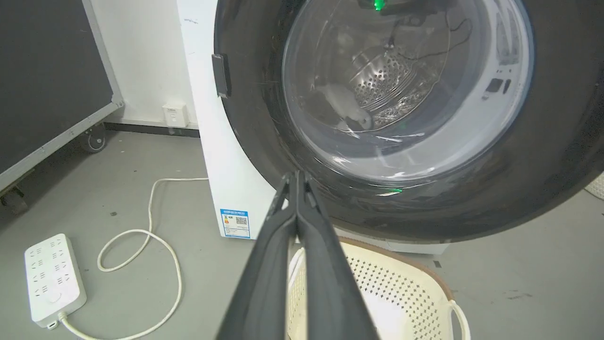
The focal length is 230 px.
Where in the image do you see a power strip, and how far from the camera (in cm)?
(52,278), 50.9 cm

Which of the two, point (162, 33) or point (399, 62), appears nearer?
point (399, 62)

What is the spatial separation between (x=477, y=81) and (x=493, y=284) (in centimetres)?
55.8

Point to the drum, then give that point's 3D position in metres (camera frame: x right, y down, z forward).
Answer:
(391,80), at (0.159, -0.146, 0.392)

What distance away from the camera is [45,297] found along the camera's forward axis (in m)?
0.472

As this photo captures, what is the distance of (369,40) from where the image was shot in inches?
14.20

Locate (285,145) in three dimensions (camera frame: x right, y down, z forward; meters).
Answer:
(-0.025, -0.035, 0.416)

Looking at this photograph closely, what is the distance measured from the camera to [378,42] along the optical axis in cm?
36.1

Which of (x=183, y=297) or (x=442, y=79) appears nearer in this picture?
(x=442, y=79)

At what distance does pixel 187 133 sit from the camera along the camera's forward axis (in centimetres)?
108.9

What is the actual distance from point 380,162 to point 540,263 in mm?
663

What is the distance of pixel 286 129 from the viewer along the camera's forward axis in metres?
0.410

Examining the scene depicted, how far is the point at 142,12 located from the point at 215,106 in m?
0.722

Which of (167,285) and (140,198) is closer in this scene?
(167,285)

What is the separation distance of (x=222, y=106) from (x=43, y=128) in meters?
0.713

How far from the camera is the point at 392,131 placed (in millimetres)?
445

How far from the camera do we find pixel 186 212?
2.383 feet

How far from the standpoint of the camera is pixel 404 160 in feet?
1.453

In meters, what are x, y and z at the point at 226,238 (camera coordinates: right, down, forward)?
(-0.208, 0.211, 0.657)
